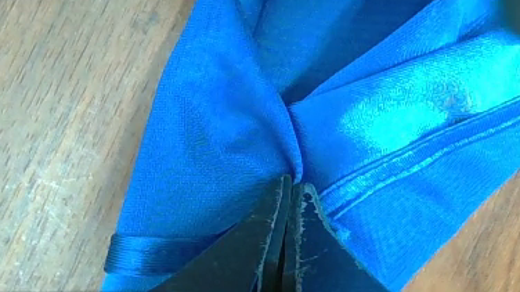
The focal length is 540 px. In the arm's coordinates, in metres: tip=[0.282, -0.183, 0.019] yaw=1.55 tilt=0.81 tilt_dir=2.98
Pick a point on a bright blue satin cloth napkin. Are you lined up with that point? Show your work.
Bright blue satin cloth napkin: pixel (345, 58)
Going straight down, the gripper lands at: (288, 187)
Gap right in the picture ≈ 0.015 m
Gap up in the picture ≈ 0.037 m
Picture right, in the arm's axes = (cos(yaw), sin(yaw)) = (cos(1.55), sin(1.55)) = (0.021, 1.000)
Picture up, in the arm's axes = (-sin(yaw), cos(yaw)) = (-1.000, 0.021)
Move = gap right × picture right + gap up × picture up = 0.015 × (0.021, 1.000) + 0.037 × (-1.000, 0.021) = (-0.037, 0.016) m
Target = tip + move = (0.282, -0.183) + (-0.037, 0.016) = (0.245, -0.167) m
Distance to move = √((-0.037)² + 0.016²) = 0.040 m
Lined up (within 0.02 m)? 0.040 ≥ 0.02, so no
